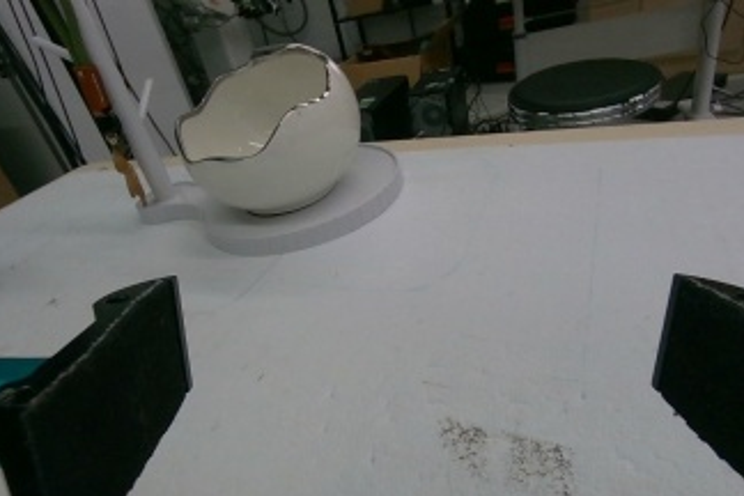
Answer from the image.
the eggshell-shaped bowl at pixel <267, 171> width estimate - 12.3 cm.
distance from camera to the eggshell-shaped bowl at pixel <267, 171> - 32.6 cm.
